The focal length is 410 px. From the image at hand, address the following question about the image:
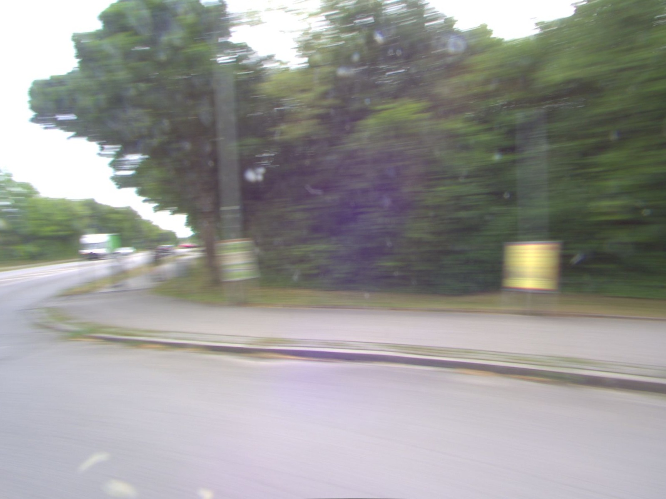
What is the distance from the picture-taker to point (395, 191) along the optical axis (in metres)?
9.27

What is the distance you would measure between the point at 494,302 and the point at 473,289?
81 centimetres

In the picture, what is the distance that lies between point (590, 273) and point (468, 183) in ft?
10.1

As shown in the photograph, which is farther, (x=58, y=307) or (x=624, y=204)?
(x=58, y=307)

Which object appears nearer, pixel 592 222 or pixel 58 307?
pixel 592 222

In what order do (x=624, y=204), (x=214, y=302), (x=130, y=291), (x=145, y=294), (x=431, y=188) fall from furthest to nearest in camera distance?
(x=130, y=291) > (x=145, y=294) > (x=214, y=302) > (x=431, y=188) > (x=624, y=204)

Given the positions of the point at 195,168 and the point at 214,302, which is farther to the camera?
the point at 195,168

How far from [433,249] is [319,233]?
17.0 ft

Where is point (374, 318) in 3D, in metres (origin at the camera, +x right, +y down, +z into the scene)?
(0.76, 1.21, 7.42)

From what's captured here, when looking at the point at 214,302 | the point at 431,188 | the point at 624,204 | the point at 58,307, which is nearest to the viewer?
the point at 624,204

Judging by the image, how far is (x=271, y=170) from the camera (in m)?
13.4

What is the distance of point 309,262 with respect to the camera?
11.4 meters

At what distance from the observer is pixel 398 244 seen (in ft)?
30.6

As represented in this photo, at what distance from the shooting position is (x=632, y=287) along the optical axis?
300 inches

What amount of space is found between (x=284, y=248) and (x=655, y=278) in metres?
8.88

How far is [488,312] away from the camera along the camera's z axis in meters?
7.29

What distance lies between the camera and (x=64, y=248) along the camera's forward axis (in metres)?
61.7

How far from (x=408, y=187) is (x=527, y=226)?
8.71 ft

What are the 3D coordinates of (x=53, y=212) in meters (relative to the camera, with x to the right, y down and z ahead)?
(-36.18, -4.60, 55.04)

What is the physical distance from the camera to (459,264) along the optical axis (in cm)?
865

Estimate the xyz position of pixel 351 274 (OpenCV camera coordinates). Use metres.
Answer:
(0.49, 0.63, 10.54)

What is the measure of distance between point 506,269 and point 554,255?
3.10ft

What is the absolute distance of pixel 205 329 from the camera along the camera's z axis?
7256 mm
